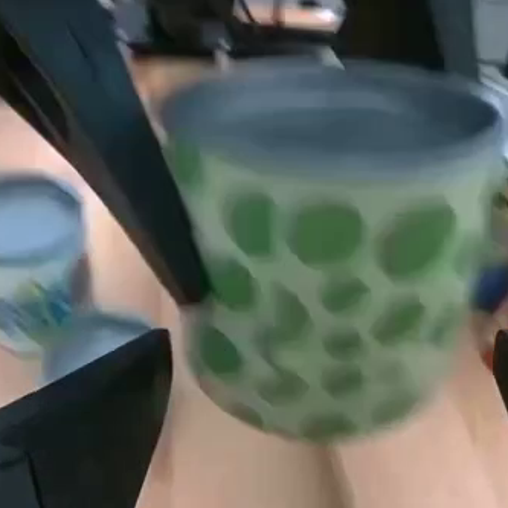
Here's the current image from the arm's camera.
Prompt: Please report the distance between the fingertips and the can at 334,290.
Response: It's 0.038 meters.

